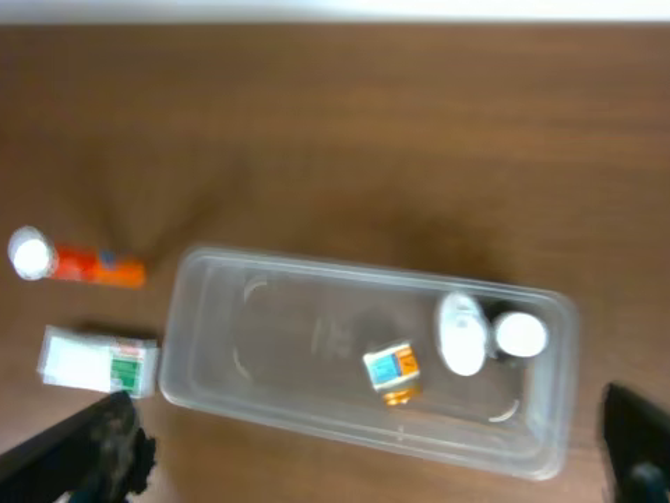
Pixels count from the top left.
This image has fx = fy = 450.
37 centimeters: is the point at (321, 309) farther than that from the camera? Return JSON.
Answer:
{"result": true}
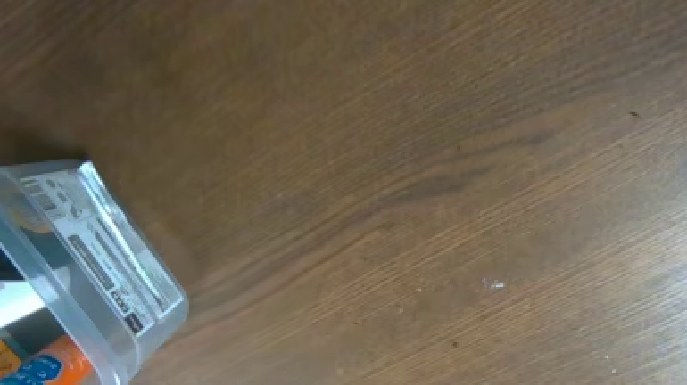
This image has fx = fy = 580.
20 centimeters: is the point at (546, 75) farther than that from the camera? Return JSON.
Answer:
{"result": true}
